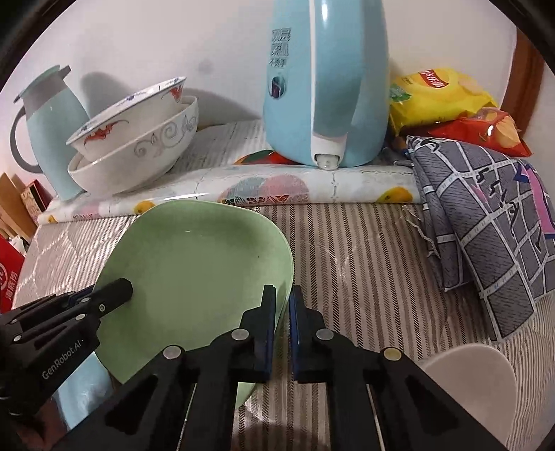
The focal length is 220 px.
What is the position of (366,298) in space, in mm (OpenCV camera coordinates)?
(67, 55, 147)

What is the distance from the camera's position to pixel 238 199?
0.192 meters

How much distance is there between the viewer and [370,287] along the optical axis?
0.152m

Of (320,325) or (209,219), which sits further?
(209,219)

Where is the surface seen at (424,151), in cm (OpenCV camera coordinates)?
(12.4, -6.5, 14.8)

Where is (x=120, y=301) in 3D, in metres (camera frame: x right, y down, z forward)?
(-0.120, 0.056, 0.127)

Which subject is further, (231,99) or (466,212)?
(231,99)

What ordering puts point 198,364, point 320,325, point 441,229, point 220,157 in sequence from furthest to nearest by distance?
point 220,157, point 441,229, point 320,325, point 198,364

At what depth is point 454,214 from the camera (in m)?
0.127

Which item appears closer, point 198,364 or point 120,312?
point 198,364

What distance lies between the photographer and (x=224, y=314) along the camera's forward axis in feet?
0.471

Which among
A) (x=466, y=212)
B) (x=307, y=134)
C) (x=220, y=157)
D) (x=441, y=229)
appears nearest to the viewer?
(x=466, y=212)

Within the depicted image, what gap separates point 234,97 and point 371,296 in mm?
333

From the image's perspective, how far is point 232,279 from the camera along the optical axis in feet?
0.514

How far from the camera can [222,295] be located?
15.2 cm

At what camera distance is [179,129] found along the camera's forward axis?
20.1 cm

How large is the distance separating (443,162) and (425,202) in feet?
0.139

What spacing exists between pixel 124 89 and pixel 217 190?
1.015 feet

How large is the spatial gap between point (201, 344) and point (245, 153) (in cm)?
21.9

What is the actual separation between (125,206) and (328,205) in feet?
0.727

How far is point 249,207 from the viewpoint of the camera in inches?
8.05

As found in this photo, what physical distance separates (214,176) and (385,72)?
203 mm

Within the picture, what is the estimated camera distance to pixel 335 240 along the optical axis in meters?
0.179
